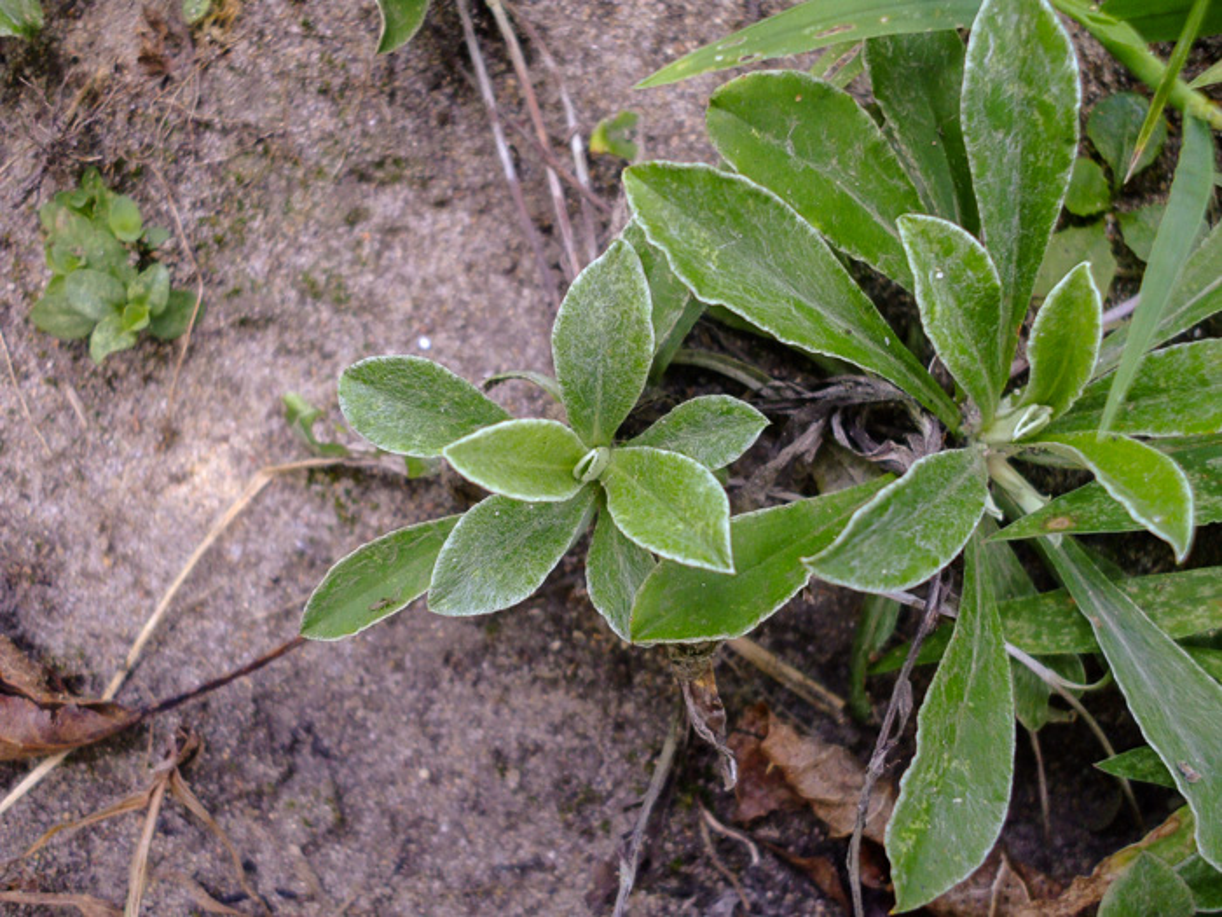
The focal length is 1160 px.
Lengthwise, the small green plant at (543, 472) comes in at around 6.0 cm.
Lengthwise, the green leaf at (957, 755) comes in at around 4.6 cm.
Side to side, the width of the small seedling at (105, 273) is about 2.4 cm.
